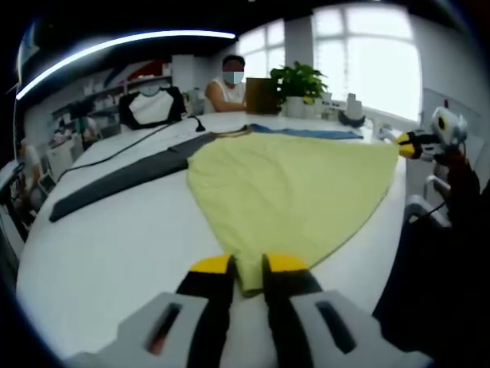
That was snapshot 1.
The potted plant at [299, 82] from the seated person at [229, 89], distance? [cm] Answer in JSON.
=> {"answer_cm": 68.0}
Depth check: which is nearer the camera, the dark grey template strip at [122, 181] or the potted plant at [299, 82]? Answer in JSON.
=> {"answer": "dark grey template strip"}
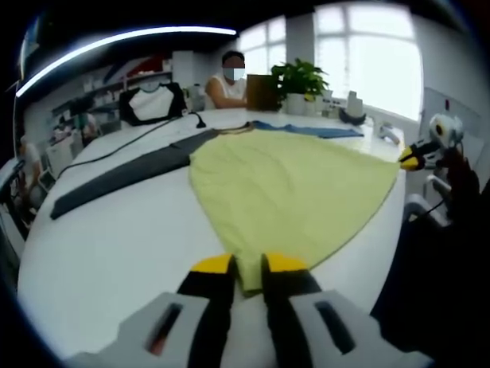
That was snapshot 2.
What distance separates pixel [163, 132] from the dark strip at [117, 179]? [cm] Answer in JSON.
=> {"answer_cm": 35.7}
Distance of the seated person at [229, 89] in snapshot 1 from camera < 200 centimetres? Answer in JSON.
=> {"answer": true}
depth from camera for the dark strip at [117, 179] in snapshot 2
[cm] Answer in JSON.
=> {"answer_cm": 23.4}
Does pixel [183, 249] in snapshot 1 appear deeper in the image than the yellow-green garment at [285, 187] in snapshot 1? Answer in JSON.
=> {"answer": false}
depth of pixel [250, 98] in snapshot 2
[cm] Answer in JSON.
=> {"answer_cm": 96.5}
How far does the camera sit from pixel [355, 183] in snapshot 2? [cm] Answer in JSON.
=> {"answer_cm": 21.2}
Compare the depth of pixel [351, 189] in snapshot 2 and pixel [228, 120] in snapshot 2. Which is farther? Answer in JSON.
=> {"answer": "pixel [228, 120] in snapshot 2"}
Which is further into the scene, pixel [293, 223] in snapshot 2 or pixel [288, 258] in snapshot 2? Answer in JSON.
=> {"answer": "pixel [293, 223] in snapshot 2"}
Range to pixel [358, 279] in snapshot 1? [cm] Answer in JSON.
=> {"answer_cm": 9.1}
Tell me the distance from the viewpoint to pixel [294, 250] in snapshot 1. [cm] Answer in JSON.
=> {"answer_cm": 12.5}
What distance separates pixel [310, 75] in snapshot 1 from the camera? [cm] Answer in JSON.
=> {"answer_cm": 76.9}
